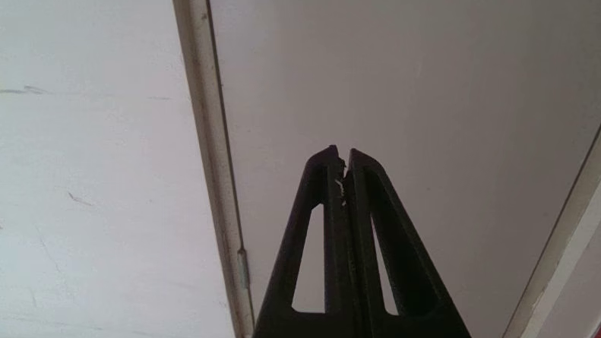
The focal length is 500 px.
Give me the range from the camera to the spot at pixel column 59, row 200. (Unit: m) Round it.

The distance between the lens and the spot at pixel column 59, row 200 is 0.81 m.

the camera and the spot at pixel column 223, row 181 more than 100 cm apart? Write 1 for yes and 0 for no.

0

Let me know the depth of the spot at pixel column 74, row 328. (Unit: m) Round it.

Along the camera's viewing axis, the spot at pixel column 74, row 328 is 1.07 m out.

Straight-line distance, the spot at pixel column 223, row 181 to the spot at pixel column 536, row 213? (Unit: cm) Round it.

The actual distance between the spot at pixel column 223, row 181 and the spot at pixel column 536, row 213 is close to 49 cm.

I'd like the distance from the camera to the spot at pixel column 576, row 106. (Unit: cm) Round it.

Looking through the camera, the spot at pixel column 576, row 106 is about 63 cm away.

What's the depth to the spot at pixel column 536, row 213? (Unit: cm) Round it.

The spot at pixel column 536, row 213 appears at a camera distance of 75 cm.

